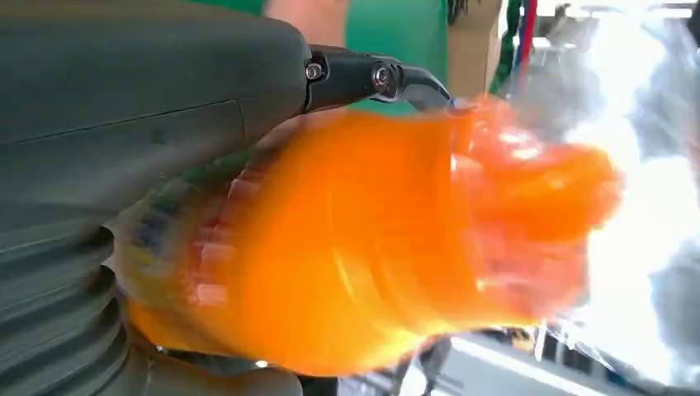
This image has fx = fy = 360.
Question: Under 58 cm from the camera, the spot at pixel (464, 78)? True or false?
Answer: False

